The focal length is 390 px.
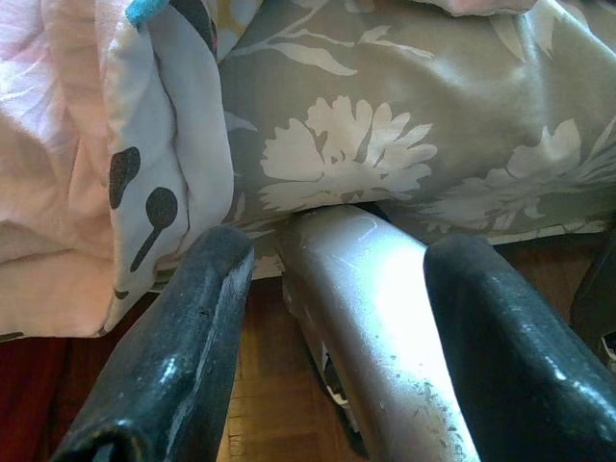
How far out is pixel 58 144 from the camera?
0.549 feet

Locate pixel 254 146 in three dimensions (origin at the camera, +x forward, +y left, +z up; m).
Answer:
(0.214, 0.029, 0.046)

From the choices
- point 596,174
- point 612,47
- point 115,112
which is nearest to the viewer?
point 115,112

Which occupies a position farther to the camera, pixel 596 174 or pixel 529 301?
pixel 596 174

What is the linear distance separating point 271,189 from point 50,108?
112 mm

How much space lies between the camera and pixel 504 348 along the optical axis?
0.063 meters

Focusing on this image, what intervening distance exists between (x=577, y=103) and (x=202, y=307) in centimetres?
25.5

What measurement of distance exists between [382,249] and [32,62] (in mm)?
180

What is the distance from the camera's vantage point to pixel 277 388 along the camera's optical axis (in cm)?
57.1

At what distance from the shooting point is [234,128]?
20.8cm

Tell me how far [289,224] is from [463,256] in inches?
7.38

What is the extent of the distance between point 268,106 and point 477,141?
0.407 ft

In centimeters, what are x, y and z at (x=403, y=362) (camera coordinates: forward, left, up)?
(12.9, -3.2, -4.4)

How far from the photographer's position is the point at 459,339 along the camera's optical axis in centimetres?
8.0

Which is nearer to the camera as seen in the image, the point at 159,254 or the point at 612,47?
the point at 159,254

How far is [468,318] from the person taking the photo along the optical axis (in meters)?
0.075

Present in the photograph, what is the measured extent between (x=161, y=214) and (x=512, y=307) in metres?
0.135

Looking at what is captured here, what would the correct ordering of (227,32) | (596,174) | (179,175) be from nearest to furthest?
(179,175) < (227,32) < (596,174)

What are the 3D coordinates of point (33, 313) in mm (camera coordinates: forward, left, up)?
(213, 150, -46)

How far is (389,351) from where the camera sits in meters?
0.135

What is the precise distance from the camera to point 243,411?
22.28 inches

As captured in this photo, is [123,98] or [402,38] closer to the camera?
[123,98]

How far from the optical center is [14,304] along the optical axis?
21.4 cm
